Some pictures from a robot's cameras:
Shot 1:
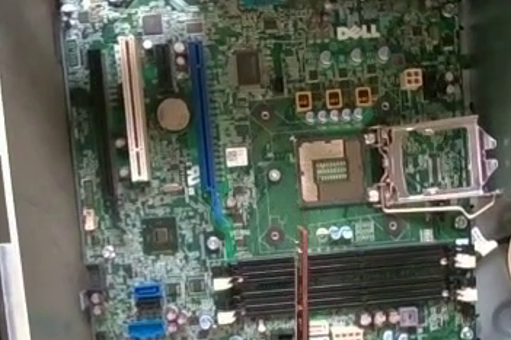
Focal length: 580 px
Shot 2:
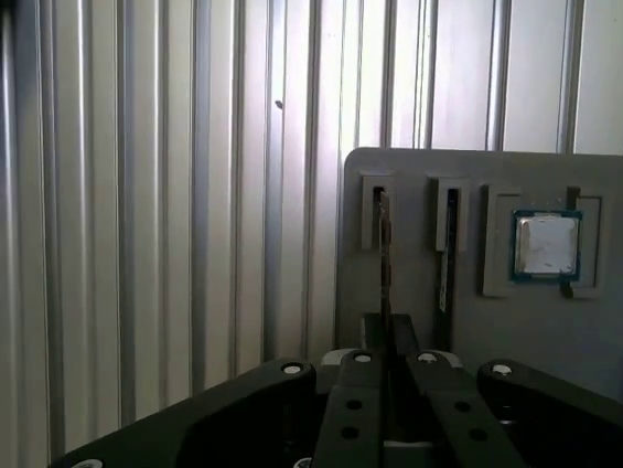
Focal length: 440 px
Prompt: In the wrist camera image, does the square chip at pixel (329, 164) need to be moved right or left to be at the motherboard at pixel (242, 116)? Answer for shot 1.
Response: left

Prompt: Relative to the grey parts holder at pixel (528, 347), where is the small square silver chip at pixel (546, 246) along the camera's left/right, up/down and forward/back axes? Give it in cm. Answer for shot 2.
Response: 0.2 cm to the right, 5.7 cm up and 1.7 cm back

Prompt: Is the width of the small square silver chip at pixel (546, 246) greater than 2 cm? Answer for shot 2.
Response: yep

